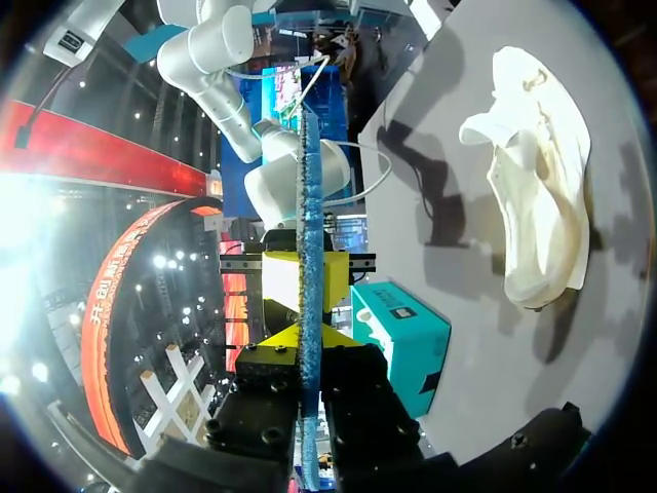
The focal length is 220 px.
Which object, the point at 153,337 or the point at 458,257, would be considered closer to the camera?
the point at 458,257

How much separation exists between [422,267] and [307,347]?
50.2 cm

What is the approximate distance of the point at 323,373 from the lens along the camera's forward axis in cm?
7.5

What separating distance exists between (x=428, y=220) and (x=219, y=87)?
564 mm

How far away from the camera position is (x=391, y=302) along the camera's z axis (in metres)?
0.538

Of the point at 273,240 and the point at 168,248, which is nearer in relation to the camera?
the point at 273,240

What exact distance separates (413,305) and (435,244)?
0.553 ft

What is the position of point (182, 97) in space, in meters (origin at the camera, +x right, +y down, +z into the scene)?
(-4.081, -4.381, 4.339)

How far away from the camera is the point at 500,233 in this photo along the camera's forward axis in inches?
9.49

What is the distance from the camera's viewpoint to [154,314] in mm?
4058

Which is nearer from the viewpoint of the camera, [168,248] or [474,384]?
[474,384]

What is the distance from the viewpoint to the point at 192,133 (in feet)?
16.902

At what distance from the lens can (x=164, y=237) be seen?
4.583 m

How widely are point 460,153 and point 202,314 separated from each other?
23.878 feet

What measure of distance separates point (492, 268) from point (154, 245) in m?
5.887

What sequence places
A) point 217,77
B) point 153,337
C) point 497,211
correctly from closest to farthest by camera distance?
point 497,211 → point 217,77 → point 153,337

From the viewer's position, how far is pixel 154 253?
4.236m

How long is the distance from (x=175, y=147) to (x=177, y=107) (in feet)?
4.238

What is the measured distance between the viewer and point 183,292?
17.147 ft

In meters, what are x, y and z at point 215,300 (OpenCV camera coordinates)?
(-3.471, 1.845, 6.455)

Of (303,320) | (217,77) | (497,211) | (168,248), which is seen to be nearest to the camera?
(303,320)

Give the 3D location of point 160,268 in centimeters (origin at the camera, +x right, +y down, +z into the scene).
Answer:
(-405.8, 60.8, 444.0)

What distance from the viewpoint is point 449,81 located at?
266mm
